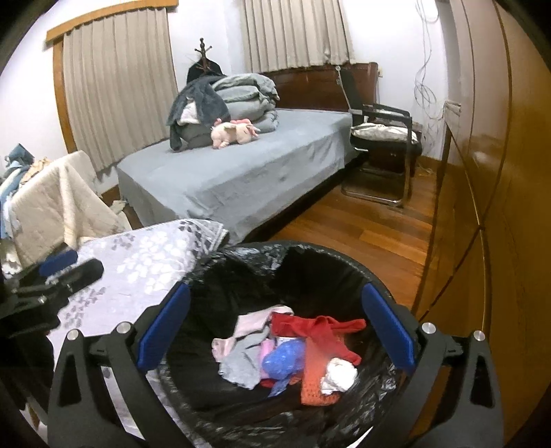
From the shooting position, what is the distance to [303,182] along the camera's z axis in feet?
3.912

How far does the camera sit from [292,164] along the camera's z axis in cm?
109.9

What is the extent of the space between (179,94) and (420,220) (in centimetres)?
188.9

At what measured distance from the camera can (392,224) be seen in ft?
3.768

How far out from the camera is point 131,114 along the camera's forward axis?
1810mm

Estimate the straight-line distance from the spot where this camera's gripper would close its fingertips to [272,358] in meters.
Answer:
0.208

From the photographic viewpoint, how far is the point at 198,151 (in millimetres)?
1217

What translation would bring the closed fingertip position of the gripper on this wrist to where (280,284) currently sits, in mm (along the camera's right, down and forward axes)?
(4, 65, 232)

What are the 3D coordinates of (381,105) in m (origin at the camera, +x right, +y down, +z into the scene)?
(0.822, -0.951, 1.314)

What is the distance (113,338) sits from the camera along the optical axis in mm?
57

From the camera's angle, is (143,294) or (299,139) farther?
(299,139)

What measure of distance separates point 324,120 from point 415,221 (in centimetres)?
104.5

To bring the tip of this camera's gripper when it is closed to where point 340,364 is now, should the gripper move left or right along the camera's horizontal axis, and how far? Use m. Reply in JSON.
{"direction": "right", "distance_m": 0.088}

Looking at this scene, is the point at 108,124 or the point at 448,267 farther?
the point at 108,124

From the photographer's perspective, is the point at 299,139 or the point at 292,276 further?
the point at 299,139

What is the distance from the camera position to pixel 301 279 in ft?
1.190

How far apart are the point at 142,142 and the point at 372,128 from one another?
8.211 ft

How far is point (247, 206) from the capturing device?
3.084ft

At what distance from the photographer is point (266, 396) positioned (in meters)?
0.228

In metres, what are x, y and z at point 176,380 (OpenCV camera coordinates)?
(-0.119, 0.181, 0.177)

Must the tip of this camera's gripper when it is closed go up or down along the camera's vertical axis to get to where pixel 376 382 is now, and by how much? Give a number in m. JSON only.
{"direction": "down", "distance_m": 0.146}

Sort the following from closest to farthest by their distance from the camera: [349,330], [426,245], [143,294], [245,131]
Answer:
[349,330]
[143,294]
[426,245]
[245,131]

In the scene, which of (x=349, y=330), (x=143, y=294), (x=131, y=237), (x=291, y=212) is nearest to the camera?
(x=349, y=330)

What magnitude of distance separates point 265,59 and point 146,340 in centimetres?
298.6

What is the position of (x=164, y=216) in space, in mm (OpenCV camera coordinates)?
(-491, -42, 827)

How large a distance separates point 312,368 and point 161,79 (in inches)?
118.92

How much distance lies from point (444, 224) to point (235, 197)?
2.957ft
